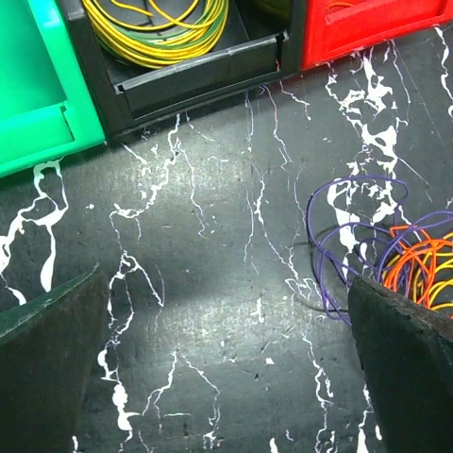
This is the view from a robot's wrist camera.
**Question:** Would a 24 cm forward shift leave the gripper's fingertips short of the red bin at pixel [348, 24]?
Options: No | Yes
**Answer:** No

**Question:** What lateral direction should the gripper take to retreat from the red bin at pixel [348, 24]?
Options: right | left
**Answer:** left

